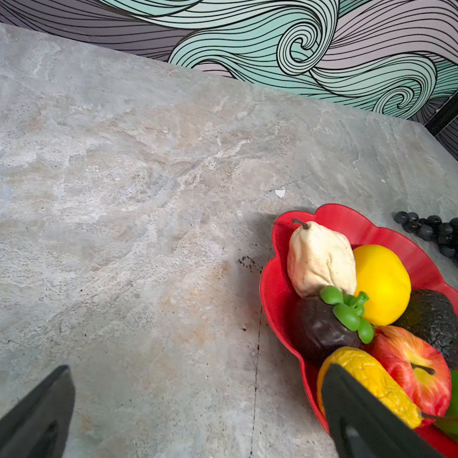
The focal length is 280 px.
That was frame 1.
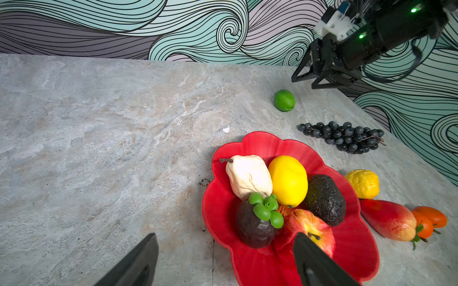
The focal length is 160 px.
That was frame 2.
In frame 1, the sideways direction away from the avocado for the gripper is left.
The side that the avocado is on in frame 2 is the right.
